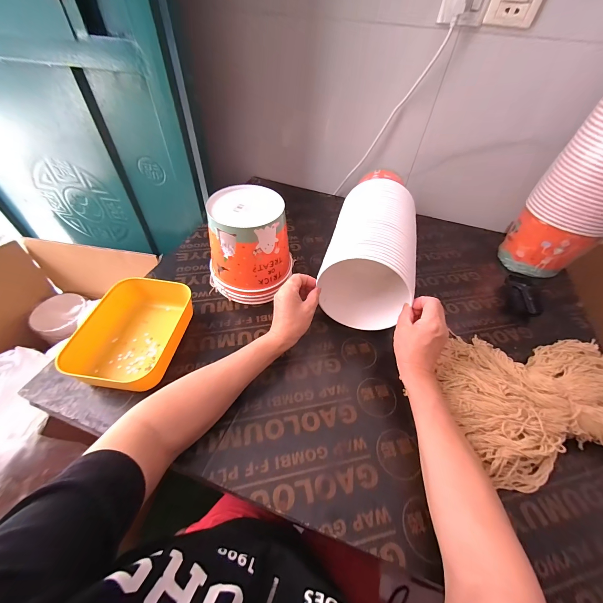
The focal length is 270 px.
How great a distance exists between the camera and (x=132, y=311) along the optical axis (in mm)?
490

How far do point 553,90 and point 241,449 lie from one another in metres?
0.923

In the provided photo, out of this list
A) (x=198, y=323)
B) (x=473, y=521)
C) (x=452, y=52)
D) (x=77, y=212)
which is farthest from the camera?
(x=77, y=212)

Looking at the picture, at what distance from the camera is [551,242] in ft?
1.894

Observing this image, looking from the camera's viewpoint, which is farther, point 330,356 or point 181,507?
point 181,507

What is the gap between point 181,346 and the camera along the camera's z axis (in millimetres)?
468

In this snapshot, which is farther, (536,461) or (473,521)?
(536,461)

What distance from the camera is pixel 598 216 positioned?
0.496 metres

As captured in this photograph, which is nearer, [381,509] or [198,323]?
[381,509]

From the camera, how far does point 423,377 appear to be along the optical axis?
0.366m

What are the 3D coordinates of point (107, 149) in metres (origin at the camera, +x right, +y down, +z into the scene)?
(-0.461, -0.361, 0.639)

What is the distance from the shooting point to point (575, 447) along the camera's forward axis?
0.398m

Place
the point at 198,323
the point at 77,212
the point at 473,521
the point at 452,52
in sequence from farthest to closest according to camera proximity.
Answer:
the point at 77,212, the point at 452,52, the point at 198,323, the point at 473,521

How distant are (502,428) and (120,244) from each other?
107.7cm

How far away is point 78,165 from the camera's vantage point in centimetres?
68.5

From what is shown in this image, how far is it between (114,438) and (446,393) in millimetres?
441

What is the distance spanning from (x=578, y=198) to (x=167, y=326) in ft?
2.642

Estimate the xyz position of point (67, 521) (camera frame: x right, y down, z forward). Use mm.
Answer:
(-177, 166, 203)

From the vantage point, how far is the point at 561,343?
0.483 m

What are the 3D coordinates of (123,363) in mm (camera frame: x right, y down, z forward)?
(-291, 101, 439)

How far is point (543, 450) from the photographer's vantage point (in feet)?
1.142

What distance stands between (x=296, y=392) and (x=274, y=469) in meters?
0.110

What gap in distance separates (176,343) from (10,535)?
0.873 feet
